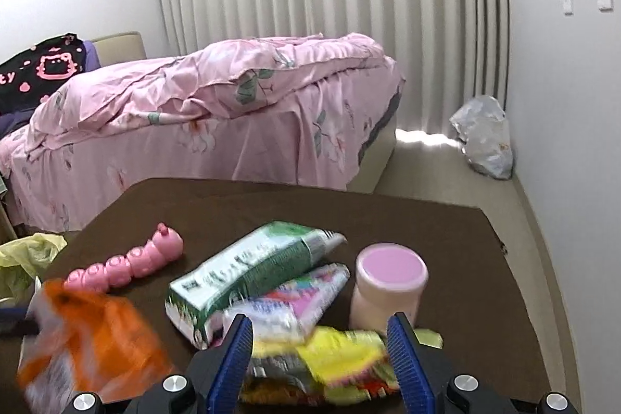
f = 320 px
Query: If a label said the white plastic bag at <482, 127> is longer than the pink-lidded jar, would the label be inaccurate?
Result: No
Query: If the ratio of the length of the white plastic bag at <482, 127> to the length of the pink-lidded jar were reported as less than 1, would that be an error?
Result: Yes
